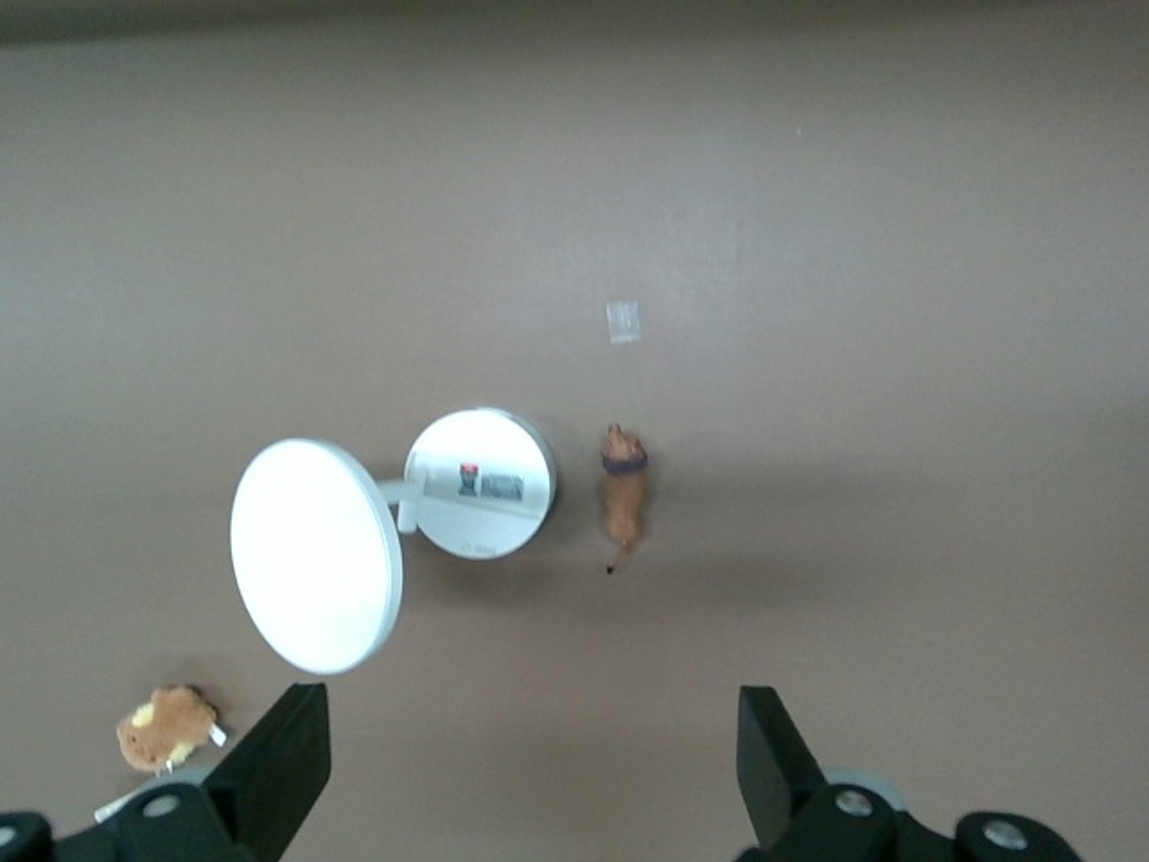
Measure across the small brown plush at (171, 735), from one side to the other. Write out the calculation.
True size ≈ 5.8 cm
Opposite edges: (147, 702), (186, 756)
Size in pixels = √((186 − 147)² + (756 − 702)²) = 67 px
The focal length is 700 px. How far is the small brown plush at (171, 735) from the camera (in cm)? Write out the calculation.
Depth = focal length × true size / size in pixels = 700 × 5.8 / 67 = 60.6 cm
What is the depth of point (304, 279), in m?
0.574
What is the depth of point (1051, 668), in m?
0.551
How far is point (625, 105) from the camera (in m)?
0.533
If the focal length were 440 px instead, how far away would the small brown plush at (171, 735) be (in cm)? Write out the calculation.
Depth = focal length × true size / size in pixels = 440 × 5.8 / 67 = 38.1 cm
